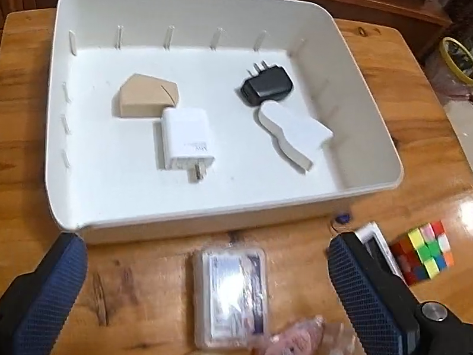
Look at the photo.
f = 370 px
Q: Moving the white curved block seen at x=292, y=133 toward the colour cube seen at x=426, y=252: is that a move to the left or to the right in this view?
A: right
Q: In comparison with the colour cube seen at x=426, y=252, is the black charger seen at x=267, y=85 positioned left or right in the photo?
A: left
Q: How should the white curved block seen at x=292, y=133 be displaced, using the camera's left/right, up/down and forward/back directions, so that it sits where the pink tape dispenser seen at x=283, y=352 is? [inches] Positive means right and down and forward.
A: -1.0, 7.4, -4.4
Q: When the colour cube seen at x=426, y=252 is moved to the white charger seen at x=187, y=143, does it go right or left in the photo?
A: left
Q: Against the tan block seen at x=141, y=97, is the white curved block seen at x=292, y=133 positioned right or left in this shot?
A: right
